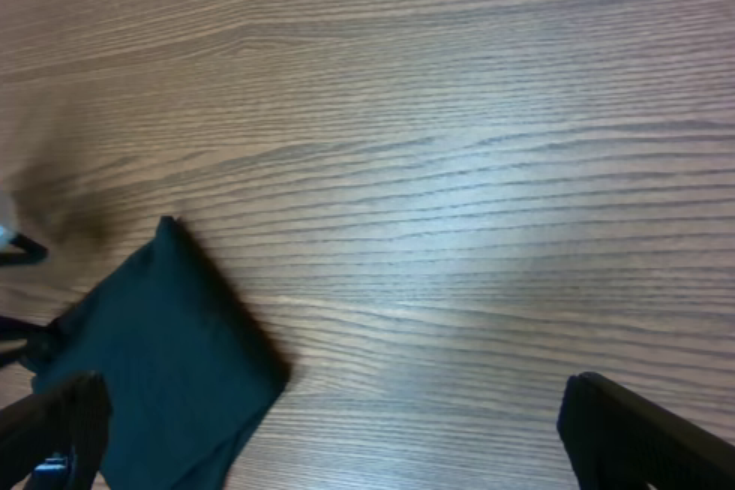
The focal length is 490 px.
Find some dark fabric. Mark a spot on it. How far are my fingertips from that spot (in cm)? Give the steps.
Where the fingertips would meet: at (333, 396), depth ≈ 9.5 cm
Dark fabric: at (161, 327), depth ≈ 39.4 cm
Forward = object depth - fingertip depth = 39.4 - 9.5 = 29.9 cm
Right of the fingertips ≈ -14.0 cm
Down from the fingertips ≈ 5.4 cm
Straight-line distance = sqrt(forward^2 + right^2 + down^2) = sqrt(29.9^2 + (-14.0)^2 + 5.4^2) = 33.5 cm
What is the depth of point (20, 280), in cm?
47.9
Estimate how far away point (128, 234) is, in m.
0.436
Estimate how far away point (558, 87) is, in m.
0.322
